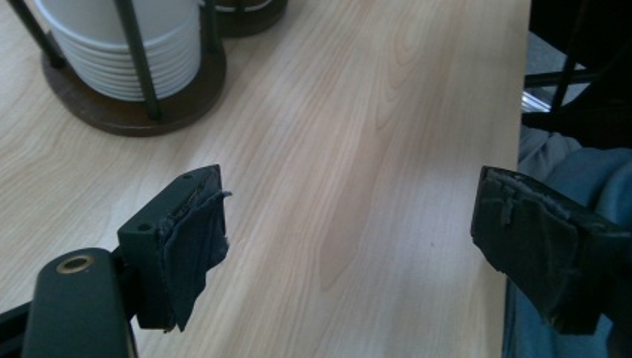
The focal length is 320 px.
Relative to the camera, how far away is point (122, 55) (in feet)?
0.524

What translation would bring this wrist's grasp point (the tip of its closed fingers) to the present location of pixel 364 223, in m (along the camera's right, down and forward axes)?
(0.023, 0.023, 0.104)

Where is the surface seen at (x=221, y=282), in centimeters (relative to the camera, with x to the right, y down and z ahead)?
(-5.2, 5.8, 17.9)

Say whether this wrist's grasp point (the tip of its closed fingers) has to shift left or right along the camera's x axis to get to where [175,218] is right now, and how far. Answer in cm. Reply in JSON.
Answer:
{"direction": "left", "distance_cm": 4.2}

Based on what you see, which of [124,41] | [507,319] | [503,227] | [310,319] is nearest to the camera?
[503,227]

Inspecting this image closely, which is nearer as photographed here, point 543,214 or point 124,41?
point 543,214

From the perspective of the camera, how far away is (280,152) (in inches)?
8.67

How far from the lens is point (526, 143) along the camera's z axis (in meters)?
0.311

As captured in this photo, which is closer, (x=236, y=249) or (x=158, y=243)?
(x=158, y=243)

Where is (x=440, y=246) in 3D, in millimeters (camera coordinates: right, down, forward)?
(88, 48, 225)

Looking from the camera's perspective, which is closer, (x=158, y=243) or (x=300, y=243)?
(x=158, y=243)

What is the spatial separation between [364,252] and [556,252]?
14.5 centimetres

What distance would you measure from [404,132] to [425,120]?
0.026m

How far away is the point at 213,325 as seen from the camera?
17.0 centimetres

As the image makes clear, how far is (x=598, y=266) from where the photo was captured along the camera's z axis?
0.062m

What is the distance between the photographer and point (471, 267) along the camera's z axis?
22.5 centimetres

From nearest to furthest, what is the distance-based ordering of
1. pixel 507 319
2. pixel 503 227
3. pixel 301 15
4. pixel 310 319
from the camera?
pixel 503 227
pixel 310 319
pixel 507 319
pixel 301 15

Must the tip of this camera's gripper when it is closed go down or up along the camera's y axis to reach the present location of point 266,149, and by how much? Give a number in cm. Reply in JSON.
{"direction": "up", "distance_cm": 2.6}

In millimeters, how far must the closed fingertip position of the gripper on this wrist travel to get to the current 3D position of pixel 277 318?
103

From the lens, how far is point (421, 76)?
0.286 meters

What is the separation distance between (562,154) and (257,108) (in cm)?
28.6

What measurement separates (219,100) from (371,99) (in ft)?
0.388

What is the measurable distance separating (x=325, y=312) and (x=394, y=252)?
6.1 centimetres

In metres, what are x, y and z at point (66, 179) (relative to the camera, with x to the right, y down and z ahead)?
(-0.138, 0.001, 0.179)

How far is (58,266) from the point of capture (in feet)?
0.200

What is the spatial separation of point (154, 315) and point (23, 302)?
137 mm

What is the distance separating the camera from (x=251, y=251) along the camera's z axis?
7.48 inches
